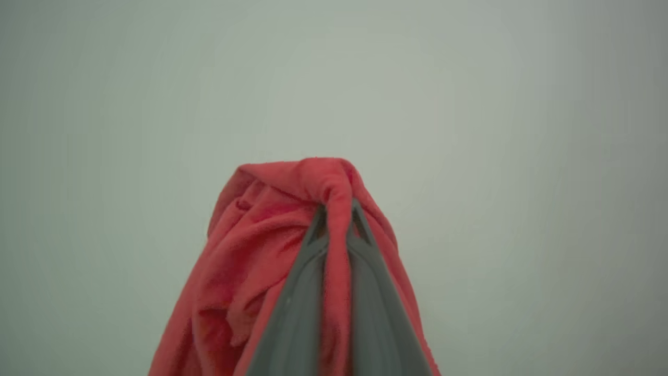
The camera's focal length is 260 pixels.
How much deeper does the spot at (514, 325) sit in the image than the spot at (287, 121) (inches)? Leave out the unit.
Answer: 2.8
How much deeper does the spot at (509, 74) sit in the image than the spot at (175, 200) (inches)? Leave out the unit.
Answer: 2.6
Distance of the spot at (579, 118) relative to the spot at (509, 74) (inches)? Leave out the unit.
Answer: 6.9
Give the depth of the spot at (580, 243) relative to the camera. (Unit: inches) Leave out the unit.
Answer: 19.8
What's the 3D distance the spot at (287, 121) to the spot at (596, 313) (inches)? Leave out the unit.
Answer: 29.5
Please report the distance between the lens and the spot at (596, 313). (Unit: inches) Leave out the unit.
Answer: 20.5
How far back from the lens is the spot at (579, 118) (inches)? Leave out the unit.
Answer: 19.1
